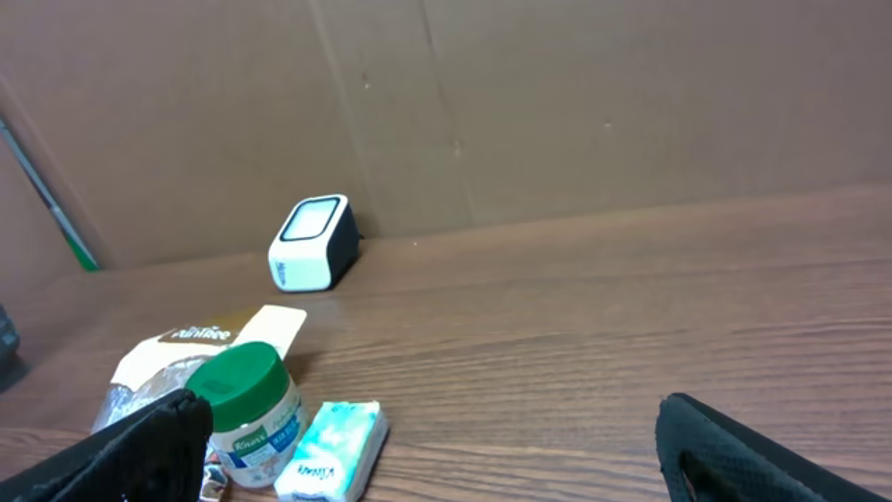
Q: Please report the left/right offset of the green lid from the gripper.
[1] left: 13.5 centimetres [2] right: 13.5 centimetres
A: [1] left: 13.5 centimetres
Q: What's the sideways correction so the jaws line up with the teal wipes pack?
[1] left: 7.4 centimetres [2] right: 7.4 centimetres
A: [1] left: 7.4 centimetres
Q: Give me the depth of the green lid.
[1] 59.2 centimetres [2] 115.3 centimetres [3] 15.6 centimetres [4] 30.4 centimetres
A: [4] 30.4 centimetres
